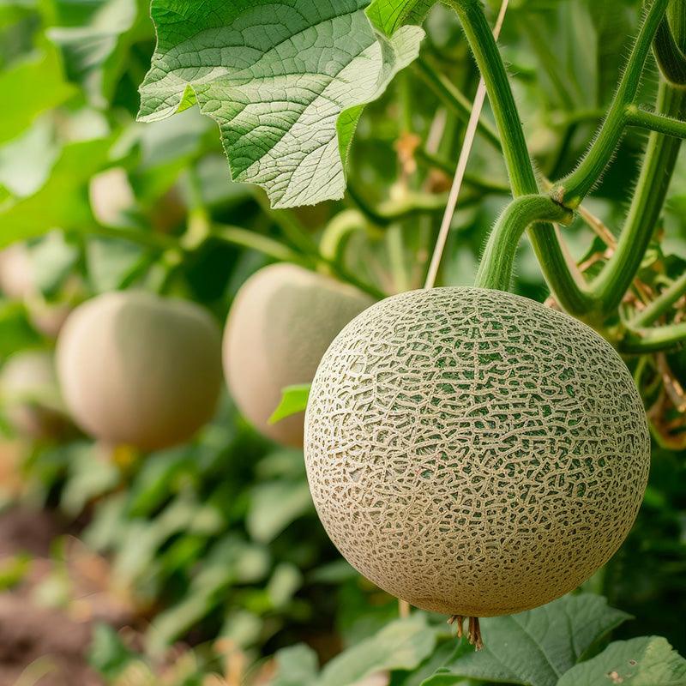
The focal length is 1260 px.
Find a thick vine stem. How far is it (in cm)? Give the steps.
Location: (512, 236)
Edge pixels: (476, 285), (547, 196)
Size in pixels = sqrt((547 - 476)**2 + (285 - 196)**2) = 114 px
Physical size ~ 4.8 cm
Depth = focal length * physical size / size in pixels = 1260 * 4.8 / 114 = 53.1 cm
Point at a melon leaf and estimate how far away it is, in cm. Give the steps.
Location: (291, 402)
Edge pixels: (270, 423), (309, 383)
Size in pixels = sqrt((309 - 270)**2 + (423 - 383)**2) = 56 px
Physical size ~ 2.8 cm
Depth = focal length * physical size / size in pixels = 1260 * 2.8 / 56 = 63.0 cm
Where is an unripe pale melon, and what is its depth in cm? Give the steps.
Location: (475, 450)
Edge pixels: (313, 388), (637, 509)
Size in pixels = sqrt((637 - 313)**2 + (509 - 388)**2) = 346 px
Physical size ~ 13.8 cm
Depth = focal length * physical size / size in pixels = 1260 * 13.8 / 346 = 50.3 cm
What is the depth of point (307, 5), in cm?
54.0
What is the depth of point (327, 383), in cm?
52.7
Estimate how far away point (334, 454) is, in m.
0.52
